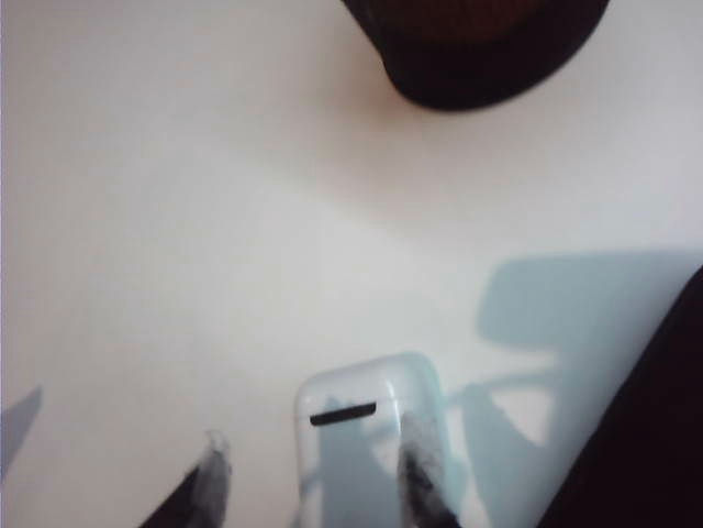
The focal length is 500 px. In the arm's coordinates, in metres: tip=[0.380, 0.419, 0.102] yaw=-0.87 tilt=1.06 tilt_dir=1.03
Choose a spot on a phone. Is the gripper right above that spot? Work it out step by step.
Phone: at (358, 457)
Where the gripper would land: (401, 466)
Offset right in the picture ≈ -0.012 m
Offset up in the picture ≈ 0.003 m
Picture right, in the arm's axes = (cos(yaw), sin(yaw)) = (cos(-0.87), sin(-0.87)) = (0.645, -0.764)
Picture up, in the arm's axes = (-sin(yaw), cos(yaw)) = (0.764, 0.645)
Move = offset right × picture right + offset up × picture up = -0.012 × (0.645, -0.764) + 0.003 × (0.764, 0.645) = (-0.005, 0.011) m
Target = tip + move = (0.380, 0.419) + (-0.005, 0.011) = (0.375, 0.430) m
Distance to move = √((-0.005)² + 0.011²) = 0.012 m
Lined up (within 0.02 m)? 0.012 < 0.02, so yes
